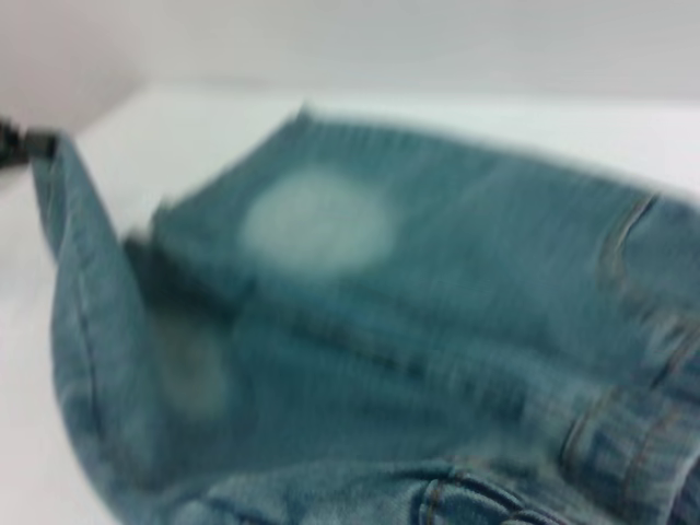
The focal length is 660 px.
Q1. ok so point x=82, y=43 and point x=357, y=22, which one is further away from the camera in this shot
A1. point x=82, y=43

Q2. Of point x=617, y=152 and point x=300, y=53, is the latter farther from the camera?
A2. Yes

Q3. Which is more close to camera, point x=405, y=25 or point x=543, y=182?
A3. point x=543, y=182

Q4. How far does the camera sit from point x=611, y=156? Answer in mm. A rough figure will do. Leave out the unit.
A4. 425

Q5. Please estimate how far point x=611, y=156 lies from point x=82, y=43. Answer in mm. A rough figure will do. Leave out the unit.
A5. 720

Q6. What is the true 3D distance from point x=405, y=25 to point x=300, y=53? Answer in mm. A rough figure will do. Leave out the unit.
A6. 149

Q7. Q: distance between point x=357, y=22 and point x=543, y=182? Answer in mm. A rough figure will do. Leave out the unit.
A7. 235

